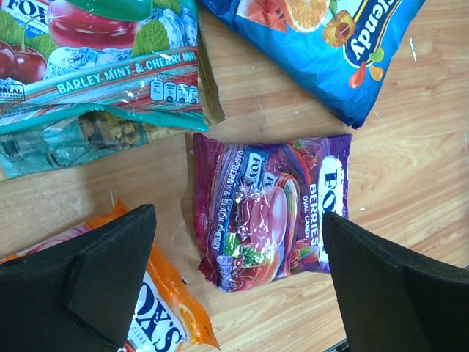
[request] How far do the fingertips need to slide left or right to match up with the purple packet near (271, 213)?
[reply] right 2.5 centimeters
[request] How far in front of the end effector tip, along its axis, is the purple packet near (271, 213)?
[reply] about 3.9 centimeters
